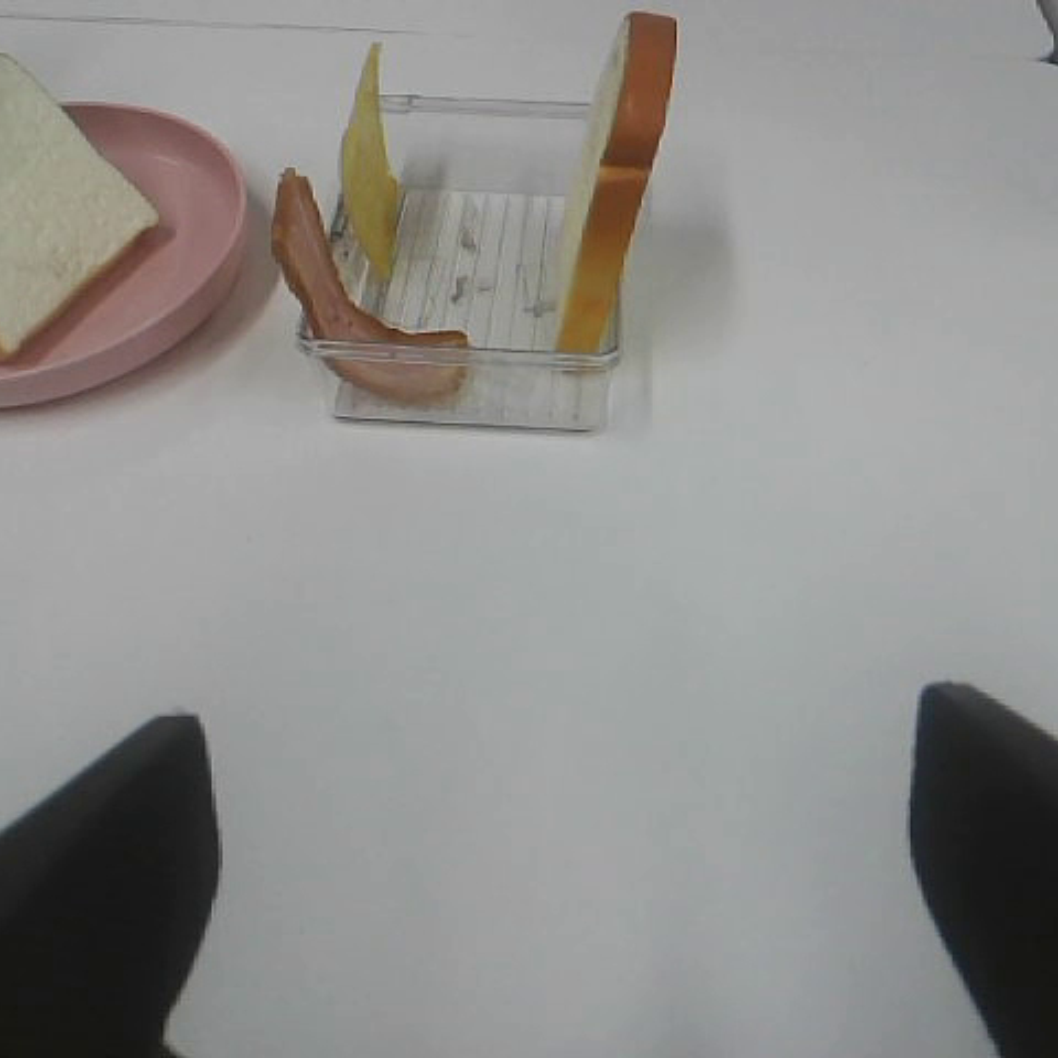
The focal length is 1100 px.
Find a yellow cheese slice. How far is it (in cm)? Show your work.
Location: (366, 181)
Opposite edges: (370, 45), (370, 263)
Size in the image = 263 − 45 = 218 px
Real size ≈ 10.4 cm
Depth = focal length × real size ÷ size in the image = 1100 × 10.4 ÷ 218 = 52.5 cm
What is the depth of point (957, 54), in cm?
68.4
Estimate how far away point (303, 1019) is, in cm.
32.8
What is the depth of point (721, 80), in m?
0.66
